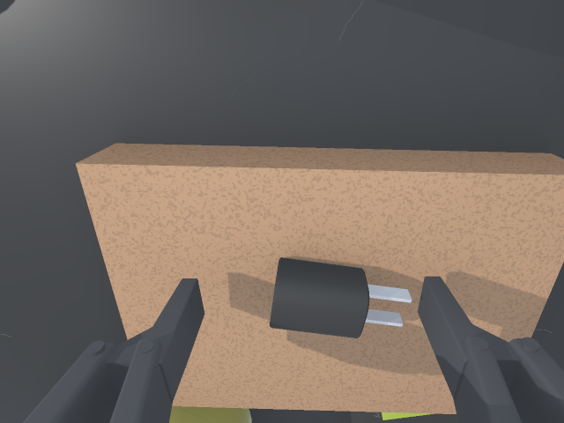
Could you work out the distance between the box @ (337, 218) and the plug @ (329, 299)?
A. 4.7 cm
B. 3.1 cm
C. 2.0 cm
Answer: B
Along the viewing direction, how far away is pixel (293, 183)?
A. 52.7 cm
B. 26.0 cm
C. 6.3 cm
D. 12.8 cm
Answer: D
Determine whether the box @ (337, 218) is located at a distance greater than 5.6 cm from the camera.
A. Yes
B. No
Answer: A
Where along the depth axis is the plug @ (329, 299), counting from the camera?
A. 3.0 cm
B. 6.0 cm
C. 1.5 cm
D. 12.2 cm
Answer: D
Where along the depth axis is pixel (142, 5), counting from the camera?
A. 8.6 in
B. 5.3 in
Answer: B
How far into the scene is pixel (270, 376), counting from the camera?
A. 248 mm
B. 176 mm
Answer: B
